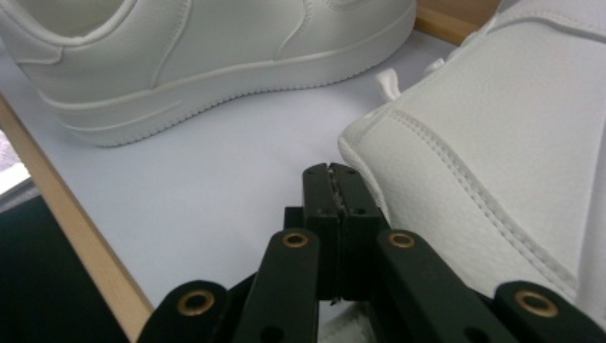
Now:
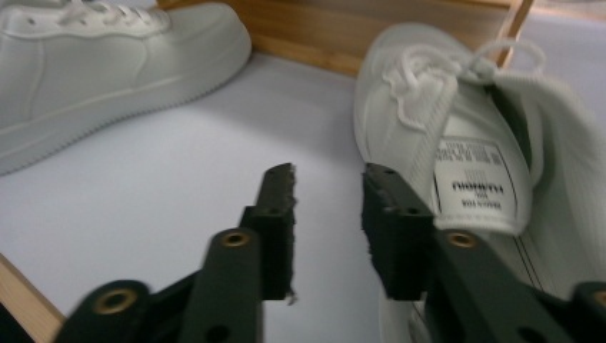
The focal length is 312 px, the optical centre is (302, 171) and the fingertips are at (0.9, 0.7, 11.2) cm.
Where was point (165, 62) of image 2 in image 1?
[320, 31]
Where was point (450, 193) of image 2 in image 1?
out of view
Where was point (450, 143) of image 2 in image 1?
out of view
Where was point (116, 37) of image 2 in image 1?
out of view
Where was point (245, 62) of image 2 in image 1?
[404, 41]
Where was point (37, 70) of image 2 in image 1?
[179, 26]
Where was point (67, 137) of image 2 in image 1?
[187, 112]
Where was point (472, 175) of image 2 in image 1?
out of view
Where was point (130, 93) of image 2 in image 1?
[270, 66]
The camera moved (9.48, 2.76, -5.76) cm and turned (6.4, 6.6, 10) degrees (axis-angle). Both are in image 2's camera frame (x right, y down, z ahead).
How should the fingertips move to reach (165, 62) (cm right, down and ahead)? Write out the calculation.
In image 1: (320, 31)
Lens distortion: small
Corrected for the turn = (320, 31) rotated by (-6.4, -6.6, -10) degrees = (263, 73)
Parallax in x = 263 - 165 = 98 px
Pixels from centre = 263 - 302 = -39 px
Depth = (focal length × move right - pixels from centre × move ahead) / parallax = (312 × 9.48 - (-39) × (-5.76)) / 98 = (2957.76 - 224.64) / 98 = 2733.12 / 98 = 27.9 cm
Right of the camera ≈ -12.4 cm
Down from the camera ≈ -9.9 cm
Offset = (right, down, depth) - fingertips = (-12.4, -9.9, 27.9) - (0.9, 0.7, 11.2) = (-13.3, -10.6, 16.7) cm
Would the fingertips close on that exact spot? no
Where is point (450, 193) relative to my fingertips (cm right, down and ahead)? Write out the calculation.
In image 1: out of view, so can't triangulate
Estimated depth ≈ 10.0 cm
Right of the camera = (x - centre x) × depth / focal length = (450 - 302) × 10.0 / 312 = 4.7 cm
Down from the camera = (y - centre y) × depth / focal length = (193 - 171) × 10.0 / 312 = 0.7 cm
Offset = (right, down, depth) - fingertips = (4.7, 0.7, 10.0) - (0.9, 0.7, 11.2) = (3.8, 0.0, -1.2) cm
Would the fingertips close on that exact spot? maybe
